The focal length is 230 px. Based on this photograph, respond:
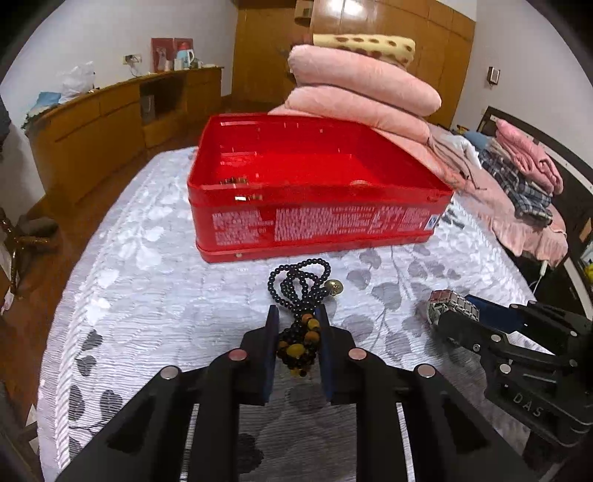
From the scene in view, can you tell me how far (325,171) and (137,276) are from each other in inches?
10.75

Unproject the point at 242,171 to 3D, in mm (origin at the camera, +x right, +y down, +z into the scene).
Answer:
(-72, -110, 288)

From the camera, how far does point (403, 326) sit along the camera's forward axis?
0.154 m

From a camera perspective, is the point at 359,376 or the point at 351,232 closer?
the point at 359,376

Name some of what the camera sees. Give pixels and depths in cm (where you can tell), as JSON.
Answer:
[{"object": "open red tin box", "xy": [318, 193], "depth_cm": 14.8}, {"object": "black bead necklace", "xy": [301, 292]}, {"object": "wooden sideboard", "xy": [111, 122]}]

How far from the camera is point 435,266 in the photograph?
0.205m

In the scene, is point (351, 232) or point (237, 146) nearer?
point (351, 232)

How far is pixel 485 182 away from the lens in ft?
2.239

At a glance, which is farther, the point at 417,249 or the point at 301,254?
the point at 417,249

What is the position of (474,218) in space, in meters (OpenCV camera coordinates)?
(0.303, -0.059, 0.299)

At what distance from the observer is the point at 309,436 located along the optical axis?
95 mm

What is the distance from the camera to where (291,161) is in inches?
12.73

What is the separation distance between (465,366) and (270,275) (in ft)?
0.584

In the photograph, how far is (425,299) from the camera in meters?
0.173

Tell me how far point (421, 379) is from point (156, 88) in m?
2.209

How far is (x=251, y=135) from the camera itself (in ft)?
1.002

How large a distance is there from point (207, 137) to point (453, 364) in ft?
1.070

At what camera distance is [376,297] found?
171mm
